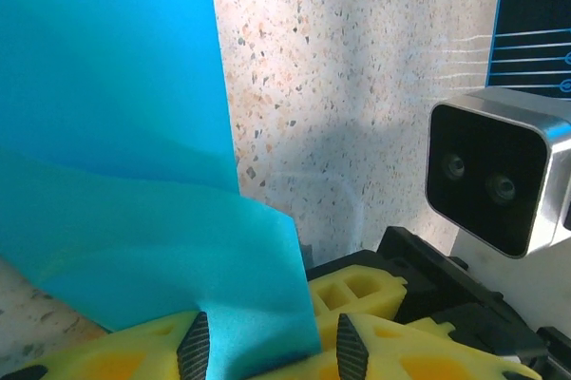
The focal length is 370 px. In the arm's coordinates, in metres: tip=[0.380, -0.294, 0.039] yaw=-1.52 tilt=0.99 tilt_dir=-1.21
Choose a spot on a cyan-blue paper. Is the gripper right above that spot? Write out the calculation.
Cyan-blue paper: pixel (100, 170)
Where the gripper would land: (195, 297)
Error right in the picture ≈ -0.029 m
Error up in the picture ≈ 0.042 m
Picture right, in the arm's axes = (cos(yaw), sin(yaw)) = (cos(-1.52), sin(-1.52)) = (0.051, -0.999)
Picture up, in the arm's axes = (-sin(yaw), cos(yaw)) = (0.999, 0.051)
Move = error right * picture right + error up * picture up = -0.029 * (0.051, -0.999) + 0.042 * (0.999, 0.051) = (0.040, 0.031) m
Target = tip + move = (0.380, -0.294) + (0.040, 0.031) = (0.420, -0.263) m
Distance to move = sqrt(0.040^2 + 0.031^2) = 0.051 m
Lined up (within 0.02 m)? 0.051 >= 0.02, so no
